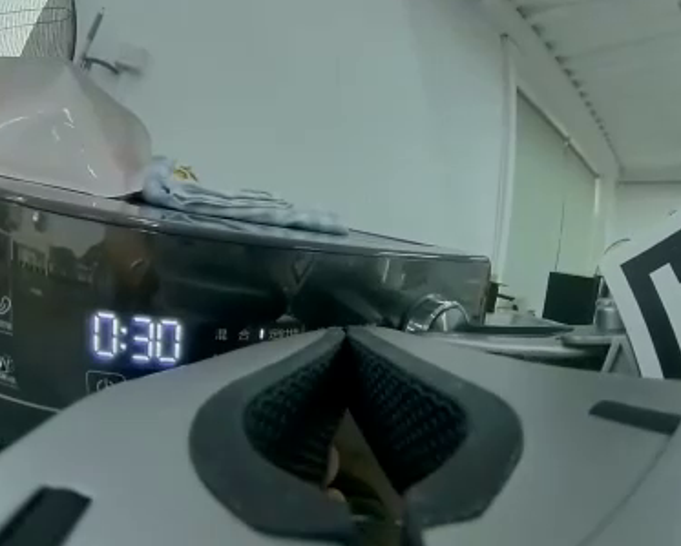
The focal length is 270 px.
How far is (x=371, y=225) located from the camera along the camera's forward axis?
3.660 feet

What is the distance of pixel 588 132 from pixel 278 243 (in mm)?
4620

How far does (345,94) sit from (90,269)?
3.482ft

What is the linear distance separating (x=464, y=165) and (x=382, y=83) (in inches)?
26.79

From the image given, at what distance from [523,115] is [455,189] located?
4.831 ft

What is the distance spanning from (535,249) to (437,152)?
198.1 centimetres

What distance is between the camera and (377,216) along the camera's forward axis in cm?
111.7

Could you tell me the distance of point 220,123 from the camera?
0.717 meters

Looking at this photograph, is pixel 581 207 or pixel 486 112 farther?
pixel 581 207

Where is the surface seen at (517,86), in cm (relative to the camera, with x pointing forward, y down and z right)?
(182.5, -156.2, 161.9)

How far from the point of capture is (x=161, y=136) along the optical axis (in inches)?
25.38

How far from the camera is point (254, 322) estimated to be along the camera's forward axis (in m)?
0.134

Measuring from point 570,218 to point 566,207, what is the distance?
0.920 feet

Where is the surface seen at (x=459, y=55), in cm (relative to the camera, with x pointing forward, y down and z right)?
(116.5, -118.8, 69.6)

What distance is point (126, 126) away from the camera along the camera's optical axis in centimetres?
16.5

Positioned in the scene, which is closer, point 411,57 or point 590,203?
point 411,57

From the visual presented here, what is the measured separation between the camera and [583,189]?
333.2cm

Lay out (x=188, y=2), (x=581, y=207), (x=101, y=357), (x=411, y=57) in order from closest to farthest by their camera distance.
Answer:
(x=101, y=357) → (x=188, y=2) → (x=411, y=57) → (x=581, y=207)

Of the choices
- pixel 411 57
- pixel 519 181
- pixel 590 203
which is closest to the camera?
pixel 411 57

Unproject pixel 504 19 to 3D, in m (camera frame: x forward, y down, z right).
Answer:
(1.244, -1.719, 1.218)

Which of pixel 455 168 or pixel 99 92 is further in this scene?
pixel 455 168

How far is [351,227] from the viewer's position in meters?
1.063

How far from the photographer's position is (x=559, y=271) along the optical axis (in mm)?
3091
